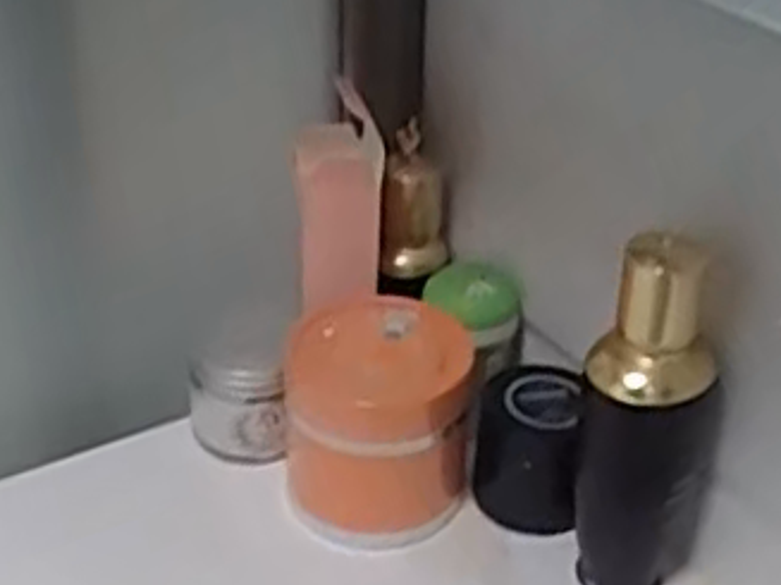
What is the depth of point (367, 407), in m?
0.58
